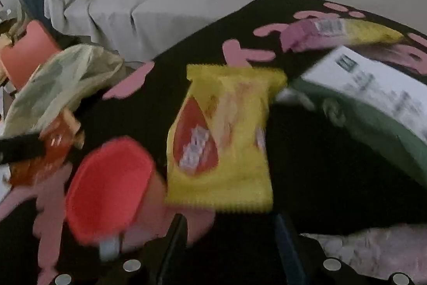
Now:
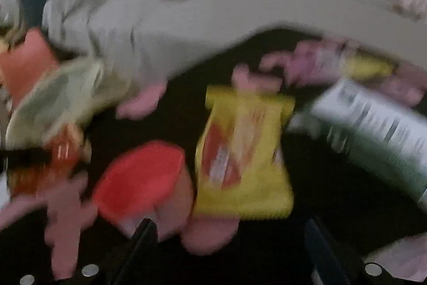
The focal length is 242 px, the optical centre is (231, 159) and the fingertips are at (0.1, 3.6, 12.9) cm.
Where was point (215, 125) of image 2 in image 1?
[191, 107]
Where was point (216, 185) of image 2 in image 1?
[188, 172]
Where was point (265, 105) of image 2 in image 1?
[249, 81]
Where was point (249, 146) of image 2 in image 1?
[229, 126]
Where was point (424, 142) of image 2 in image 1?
out of view
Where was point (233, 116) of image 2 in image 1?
[214, 94]
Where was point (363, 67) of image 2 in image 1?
[366, 35]
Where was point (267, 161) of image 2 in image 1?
[248, 143]
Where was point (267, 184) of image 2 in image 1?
[246, 169]
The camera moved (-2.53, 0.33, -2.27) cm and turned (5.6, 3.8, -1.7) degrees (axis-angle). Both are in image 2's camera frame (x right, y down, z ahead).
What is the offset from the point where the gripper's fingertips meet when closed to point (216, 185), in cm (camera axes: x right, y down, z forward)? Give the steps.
Match in image 1: (188, 172)
Lens distortion: small
With the camera's turn undone = (188, 172) rotated by (-5.6, -3.8, 1.7) degrees = (170, 195)
Shift in x = 170 - 216 = -46 px
Pixels from centre = 170 - 231 = -61 px
Depth = (focal length · move right - pixels from centre · move ahead) / shift = (242 · (-2.53) - (-61) · (-2.27)) / (-46) = (-612.26 - 138.47) / (-46) = -750.73 / (-46) = 16.3 cm
Right of the camera = (x - centre x) · depth / focal length = (216 - 231) · 16.3 / 242 = -1.0 cm
Down from the camera = (y - centre y) · depth / focal length = (185 - 159) · 16.3 / 242 = 1.8 cm
From the fingertips = (right, down, depth) - fingertips = (-1.0, 1.8, 16.3) - (0.1, 3.6, 12.9) = (-1.1, -1.8, 3.4) cm
Is that point where the fingertips would close? no
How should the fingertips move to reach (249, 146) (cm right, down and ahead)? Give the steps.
Match in image 1: (229, 126)
Lens distortion: small
With the camera's turn undone = (229, 126) rotated by (-5.6, -3.8, 1.7) degrees = (214, 150)
Shift in x = 214 - 249 = -35 px
Pixels from centre = 214 - 231 = -17 px
Depth = (focal length · move right - pixels from centre · move ahead) / shift = (242 · (-2.53) - (-17) · (-2.27)) / (-35) = (-612.26 - 38.59) / (-35) = -650.85 / (-35) = 18.6 cm
Right of the camera = (x - centre x) · depth / focal length = (249 - 231) · 18.6 / 242 = 1.4 cm
Down from the camera = (y - centre y) · depth / focal length = (146 - 159) · 18.6 / 242 = -1.0 cm
From the fingertips = (right, down, depth) - fingertips = (1.4, -1.0, 18.6) - (0.1, 3.6, 12.9) = (1.3, -4.6, 5.7) cm
Is that point where the fingertips would close? no
